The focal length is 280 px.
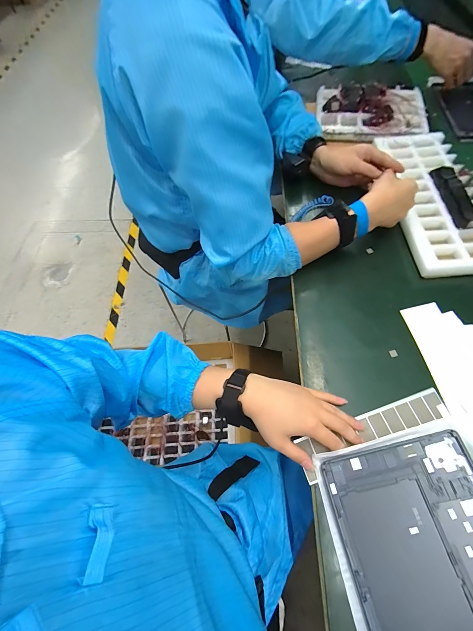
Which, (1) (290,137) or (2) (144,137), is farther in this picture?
(1) (290,137)

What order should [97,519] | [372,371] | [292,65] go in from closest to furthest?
[97,519], [372,371], [292,65]

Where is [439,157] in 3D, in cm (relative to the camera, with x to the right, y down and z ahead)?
(43.4, -32.8, 59.7)

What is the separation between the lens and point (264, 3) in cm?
70.6

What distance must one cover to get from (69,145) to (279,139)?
2281 millimetres

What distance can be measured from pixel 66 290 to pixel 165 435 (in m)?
0.941

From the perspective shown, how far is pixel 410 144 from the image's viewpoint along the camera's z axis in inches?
24.70

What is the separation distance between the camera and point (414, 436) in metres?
0.320

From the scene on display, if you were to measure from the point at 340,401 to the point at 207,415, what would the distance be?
2.152ft

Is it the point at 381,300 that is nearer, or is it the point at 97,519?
the point at 97,519

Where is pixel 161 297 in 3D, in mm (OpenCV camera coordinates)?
(-357, -72, 1424)

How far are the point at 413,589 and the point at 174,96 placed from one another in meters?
0.603

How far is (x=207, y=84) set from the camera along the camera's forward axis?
1.139ft

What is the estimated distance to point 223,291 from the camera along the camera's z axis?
70.1cm

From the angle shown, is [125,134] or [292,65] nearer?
[125,134]

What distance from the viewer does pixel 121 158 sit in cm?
48.7

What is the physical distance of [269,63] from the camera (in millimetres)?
619

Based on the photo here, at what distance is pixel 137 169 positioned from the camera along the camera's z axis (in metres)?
0.486

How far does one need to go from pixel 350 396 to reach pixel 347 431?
58mm

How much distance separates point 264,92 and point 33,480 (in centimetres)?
76.8

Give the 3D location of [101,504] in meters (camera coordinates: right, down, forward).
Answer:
(-0.085, 0.122, 0.177)

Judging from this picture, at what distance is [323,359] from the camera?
422mm

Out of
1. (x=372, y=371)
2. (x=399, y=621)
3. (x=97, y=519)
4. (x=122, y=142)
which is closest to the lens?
(x=97, y=519)
